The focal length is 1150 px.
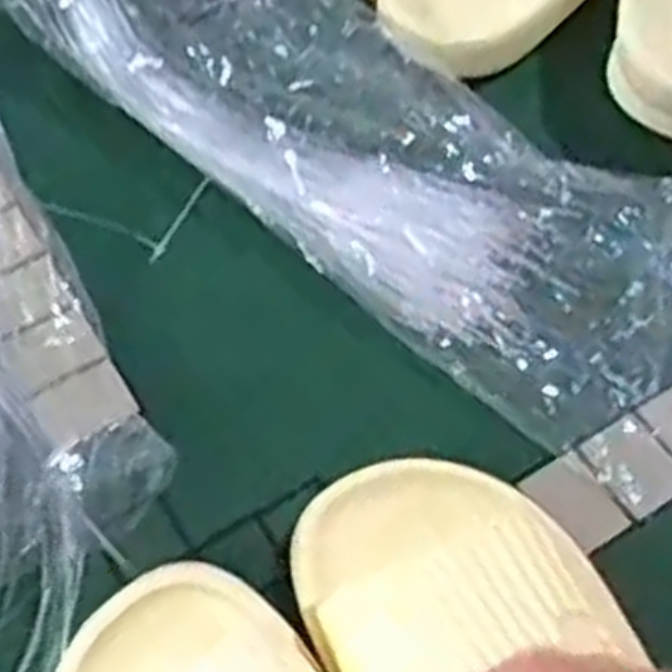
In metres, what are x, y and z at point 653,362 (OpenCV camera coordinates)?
(0.133, 0.011, 0.472)

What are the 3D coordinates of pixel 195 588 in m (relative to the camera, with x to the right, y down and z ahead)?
(-0.051, 0.092, 0.421)

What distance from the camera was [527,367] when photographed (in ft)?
1.558

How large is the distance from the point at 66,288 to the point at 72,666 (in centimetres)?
16.9

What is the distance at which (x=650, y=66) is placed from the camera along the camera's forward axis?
497 millimetres

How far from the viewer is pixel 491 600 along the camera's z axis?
386 millimetres

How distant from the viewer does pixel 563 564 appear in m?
0.405

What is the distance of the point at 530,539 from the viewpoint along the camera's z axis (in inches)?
16.08

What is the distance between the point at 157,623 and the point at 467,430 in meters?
0.150

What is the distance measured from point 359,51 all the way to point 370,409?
16.8 cm

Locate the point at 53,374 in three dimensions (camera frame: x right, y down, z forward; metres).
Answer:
(-0.116, 0.016, 0.484)

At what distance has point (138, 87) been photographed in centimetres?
53.7

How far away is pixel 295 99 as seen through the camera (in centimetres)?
54.1

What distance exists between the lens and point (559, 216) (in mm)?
503

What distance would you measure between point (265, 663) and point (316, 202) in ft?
0.660

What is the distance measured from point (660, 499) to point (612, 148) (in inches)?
7.52

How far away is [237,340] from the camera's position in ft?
1.720
